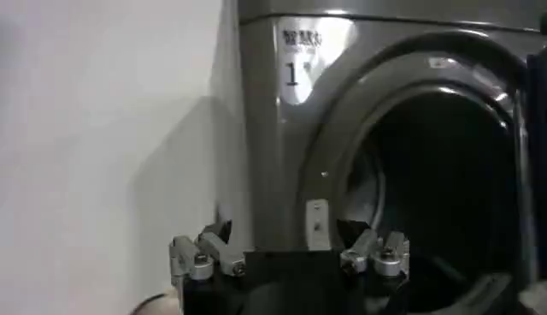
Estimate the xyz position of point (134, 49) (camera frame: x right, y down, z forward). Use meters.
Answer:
(-0.454, -0.363, 0.910)

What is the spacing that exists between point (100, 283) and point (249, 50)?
838mm

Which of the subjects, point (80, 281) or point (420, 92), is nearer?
point (420, 92)

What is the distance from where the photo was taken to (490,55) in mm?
475

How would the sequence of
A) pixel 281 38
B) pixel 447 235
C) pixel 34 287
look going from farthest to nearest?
pixel 34 287 > pixel 447 235 > pixel 281 38

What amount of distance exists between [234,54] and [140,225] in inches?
27.13

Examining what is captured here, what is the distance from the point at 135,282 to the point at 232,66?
767 millimetres

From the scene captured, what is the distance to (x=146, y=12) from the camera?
926mm

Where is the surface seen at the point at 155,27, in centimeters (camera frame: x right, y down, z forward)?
(-39.6, -44.2, 93.1)

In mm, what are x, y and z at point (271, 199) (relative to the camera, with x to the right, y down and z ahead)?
(-4, 53, 399)

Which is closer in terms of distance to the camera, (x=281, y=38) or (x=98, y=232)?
(x=281, y=38)

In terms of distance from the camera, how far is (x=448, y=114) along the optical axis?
49.7 cm

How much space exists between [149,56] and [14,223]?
62.7 centimetres

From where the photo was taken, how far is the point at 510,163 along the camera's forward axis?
1.675 feet

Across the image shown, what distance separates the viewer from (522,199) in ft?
1.649

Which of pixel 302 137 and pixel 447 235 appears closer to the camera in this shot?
pixel 302 137

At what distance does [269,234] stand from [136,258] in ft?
2.188

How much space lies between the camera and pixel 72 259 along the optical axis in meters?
0.828

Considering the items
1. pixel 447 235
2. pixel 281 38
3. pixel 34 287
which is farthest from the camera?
pixel 34 287

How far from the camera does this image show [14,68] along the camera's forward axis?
0.817 m

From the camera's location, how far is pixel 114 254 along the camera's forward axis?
86.1cm

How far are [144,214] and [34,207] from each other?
0.966 feet

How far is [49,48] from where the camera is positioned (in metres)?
0.844
